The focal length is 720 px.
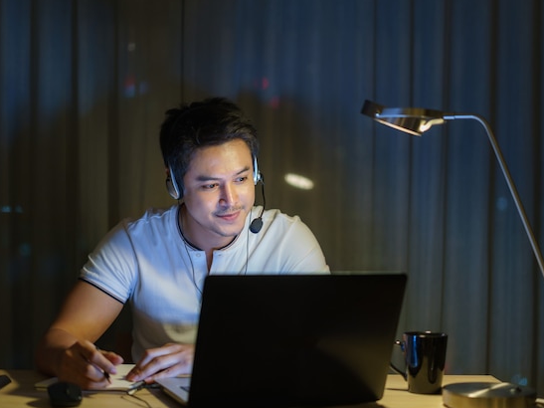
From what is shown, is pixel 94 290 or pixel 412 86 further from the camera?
pixel 412 86

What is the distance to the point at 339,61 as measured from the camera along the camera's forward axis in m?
2.53

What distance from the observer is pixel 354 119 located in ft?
8.32

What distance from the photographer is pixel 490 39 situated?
2.52m

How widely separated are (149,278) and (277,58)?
912mm

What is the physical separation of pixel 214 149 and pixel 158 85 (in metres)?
0.59

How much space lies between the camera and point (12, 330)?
8.19 feet

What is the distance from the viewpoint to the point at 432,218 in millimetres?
2532

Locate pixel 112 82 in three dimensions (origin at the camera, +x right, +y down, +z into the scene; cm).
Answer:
(-55, -42, 250)

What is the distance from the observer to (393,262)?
100 inches

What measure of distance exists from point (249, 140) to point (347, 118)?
0.57m

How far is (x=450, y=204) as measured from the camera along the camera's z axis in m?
2.55

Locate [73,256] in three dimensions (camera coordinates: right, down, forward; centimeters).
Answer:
(-69, 18, 250)

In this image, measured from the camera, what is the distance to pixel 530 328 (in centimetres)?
255

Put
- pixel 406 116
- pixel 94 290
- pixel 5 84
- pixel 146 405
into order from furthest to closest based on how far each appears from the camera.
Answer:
pixel 5 84 > pixel 94 290 > pixel 406 116 > pixel 146 405

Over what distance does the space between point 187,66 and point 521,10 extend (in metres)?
1.20

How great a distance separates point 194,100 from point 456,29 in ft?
3.16

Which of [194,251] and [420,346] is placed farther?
[194,251]

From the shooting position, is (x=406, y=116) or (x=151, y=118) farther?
(x=151, y=118)

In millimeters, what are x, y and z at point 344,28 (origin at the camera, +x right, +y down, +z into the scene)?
(256, -620, 2522)

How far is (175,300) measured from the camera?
214cm

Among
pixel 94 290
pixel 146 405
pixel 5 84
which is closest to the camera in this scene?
pixel 146 405

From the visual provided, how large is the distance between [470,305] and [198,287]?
103 cm
